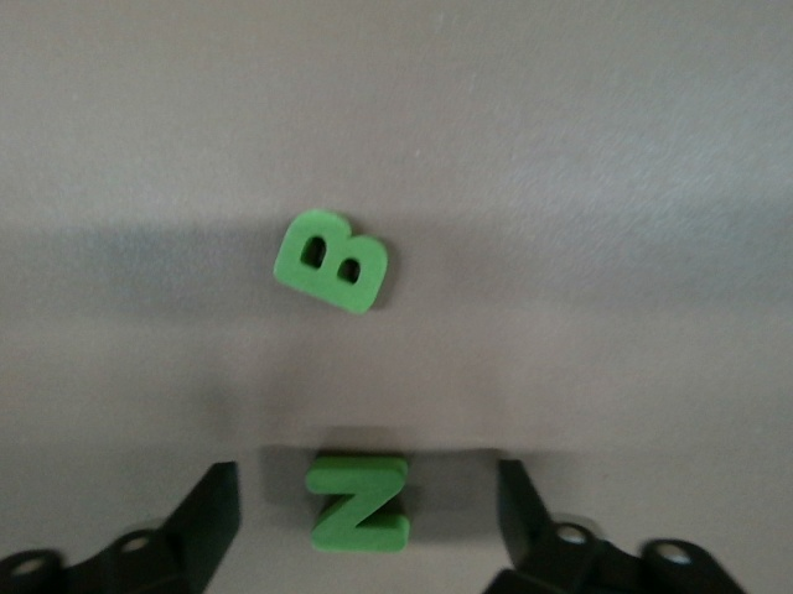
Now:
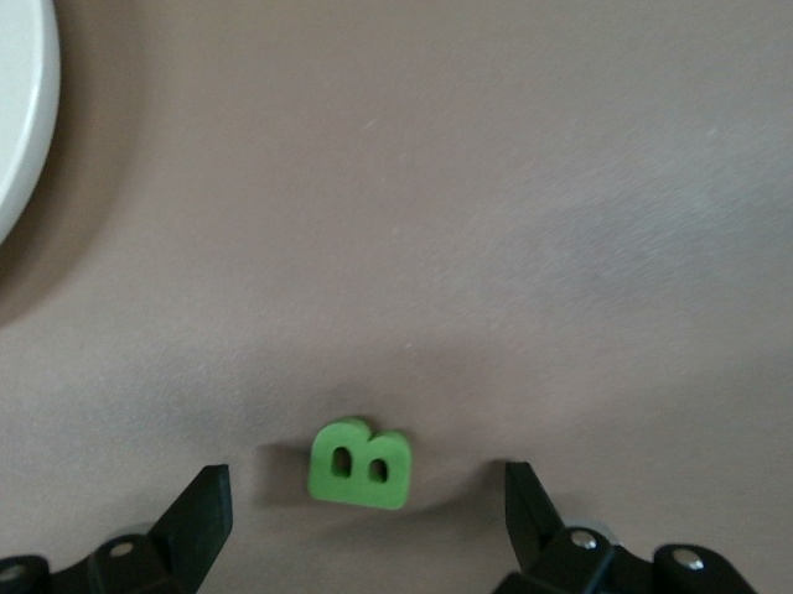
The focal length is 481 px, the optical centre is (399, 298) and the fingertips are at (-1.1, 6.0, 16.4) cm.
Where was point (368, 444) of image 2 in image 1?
[347, 241]
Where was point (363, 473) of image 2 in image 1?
[334, 268]
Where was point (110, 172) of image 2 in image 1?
out of view
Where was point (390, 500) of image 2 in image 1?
[355, 302]
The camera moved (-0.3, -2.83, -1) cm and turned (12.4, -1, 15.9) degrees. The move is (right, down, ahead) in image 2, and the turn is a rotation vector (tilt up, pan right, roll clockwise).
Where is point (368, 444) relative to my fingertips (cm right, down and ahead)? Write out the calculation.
Same point in image 1: (347, 241)
Lens distortion: small
Corrected for the turn = (347, 241) rotated by (-12.4, 1, -15.9) degrees = (356, 359)
Parallax in y = 359 - 444 = -85 px
Pixels from centre = 359 - 298 = 61 px
Depth = (focal length * move down - pixels from centre * move ahead) / parallax = (481 * (-2.83) - 61 * (-1)) / (-85) = (-1361.23 - (-61)) / (-85) = -1300.23 / (-85) = 15.3 cm
Right of the camera = (x - centre x) * depth / focal length = (368 - 399) * 15.3 / 481 = -1.0 cm
Down from the camera = (y - centre y) * depth / focal length = (444 - 298) * 15.3 / 481 = 4.6 cm
Offset = (right, down, depth) - fingertips = (-1.0, 4.6, 15.3) - (-1.1, 6.0, 16.4) = (0.1, -1.4, -1.1) cm
Between the fingers? maybe
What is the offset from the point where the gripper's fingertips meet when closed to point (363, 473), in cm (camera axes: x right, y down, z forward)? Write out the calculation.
Same point in image 1: (334, 268)
Lens distortion: small
Corrected for the turn = (334, 268) rotated by (-12.4, 1, -15.9) degrees = (350, 389)
Parallax in y = 389 - 473 = -84 px
Pixels from centre = 389 - 298 = 91 px
Depth = (focal length * move down - pixels from centre * move ahead) / parallax = (481 * (-2.83) - 91 * (-1)) / (-84) = (-1361.23 - (-91)) / (-84) = -1270.23 / (-84) = 15.1 cm
Right of the camera = (x - centre x) * depth / focal length = (363 - 399) * 15.1 / 481 = -1.1 cm
Down from the camera = (y - centre y) * depth / focal length = (473 - 298) * 15.1 / 481 = 5.5 cm
Offset = (right, down, depth) - fingertips = (-1.1, 5.5, 15.1) - (-1.1, 6.0, 16.4) = (0.0, -0.5, -1.3) cm
Between the fingers? yes
